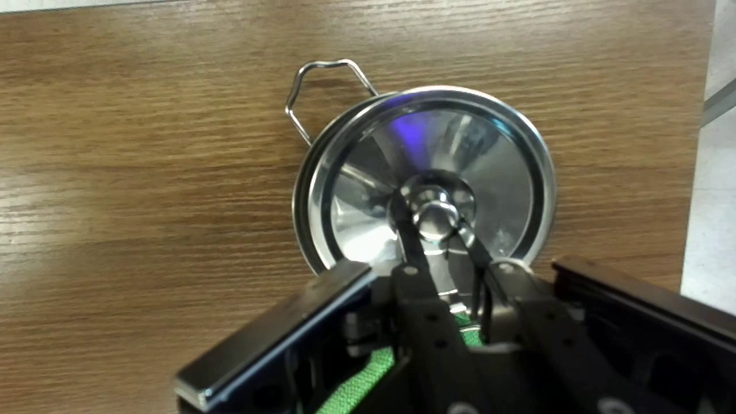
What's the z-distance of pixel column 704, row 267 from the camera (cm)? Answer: around 96.0 centimetres
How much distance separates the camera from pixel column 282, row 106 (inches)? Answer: around 8.0 inches
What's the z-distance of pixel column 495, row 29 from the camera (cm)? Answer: around 19.6 centimetres
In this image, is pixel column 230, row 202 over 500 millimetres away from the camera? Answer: no
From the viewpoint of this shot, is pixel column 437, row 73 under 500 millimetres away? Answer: yes
